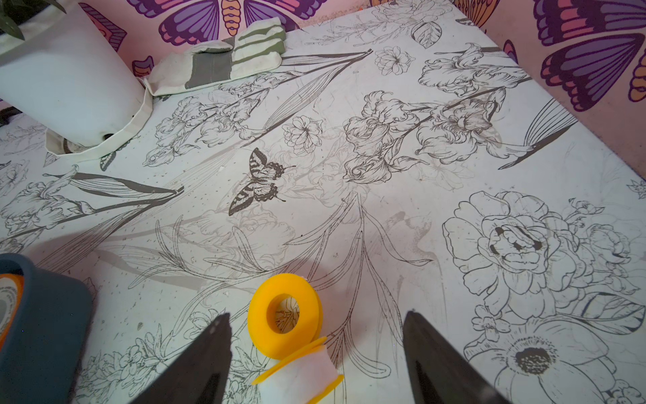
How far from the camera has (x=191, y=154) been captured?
31.4cm

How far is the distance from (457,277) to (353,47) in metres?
0.345

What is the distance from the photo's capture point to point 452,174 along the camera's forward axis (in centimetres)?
24.0

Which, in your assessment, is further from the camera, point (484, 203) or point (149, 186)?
point (149, 186)

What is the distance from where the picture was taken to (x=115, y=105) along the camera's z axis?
326 mm

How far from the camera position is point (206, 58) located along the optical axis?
40.7 cm

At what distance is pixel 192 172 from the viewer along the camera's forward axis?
0.977 ft

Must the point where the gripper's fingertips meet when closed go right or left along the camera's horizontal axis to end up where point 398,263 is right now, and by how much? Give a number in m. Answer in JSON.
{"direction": "right", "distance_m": 0.074}

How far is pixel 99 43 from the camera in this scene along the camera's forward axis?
0.300 metres

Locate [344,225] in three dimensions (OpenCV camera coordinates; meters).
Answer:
(0.027, 0.026, 0.233)

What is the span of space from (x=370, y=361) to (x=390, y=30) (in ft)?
1.421

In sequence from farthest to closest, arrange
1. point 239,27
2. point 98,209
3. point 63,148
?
point 239,27, point 63,148, point 98,209

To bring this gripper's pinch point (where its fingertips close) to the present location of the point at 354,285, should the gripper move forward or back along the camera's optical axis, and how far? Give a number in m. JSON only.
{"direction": "forward", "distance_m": 0.110}

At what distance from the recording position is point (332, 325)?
0.635ft

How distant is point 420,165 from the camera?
0.824ft

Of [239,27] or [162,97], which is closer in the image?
[162,97]

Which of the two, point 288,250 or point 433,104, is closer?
point 288,250

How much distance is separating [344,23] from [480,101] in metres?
0.267

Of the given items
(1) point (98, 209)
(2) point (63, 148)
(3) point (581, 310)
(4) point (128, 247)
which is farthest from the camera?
(2) point (63, 148)

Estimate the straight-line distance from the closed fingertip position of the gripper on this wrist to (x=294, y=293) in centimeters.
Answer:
9.6

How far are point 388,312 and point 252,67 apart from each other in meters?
0.382

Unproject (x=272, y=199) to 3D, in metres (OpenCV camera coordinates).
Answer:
(-0.051, 0.001, 0.260)

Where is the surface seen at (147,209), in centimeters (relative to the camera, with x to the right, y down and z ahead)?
(-21.1, 1.3, 28.2)

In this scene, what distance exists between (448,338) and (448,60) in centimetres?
32.9

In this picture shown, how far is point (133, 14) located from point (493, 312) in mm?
629

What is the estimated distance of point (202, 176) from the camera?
0.293m

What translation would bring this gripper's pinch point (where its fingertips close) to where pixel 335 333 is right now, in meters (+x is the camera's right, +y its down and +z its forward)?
(0.014, 0.055, 0.096)
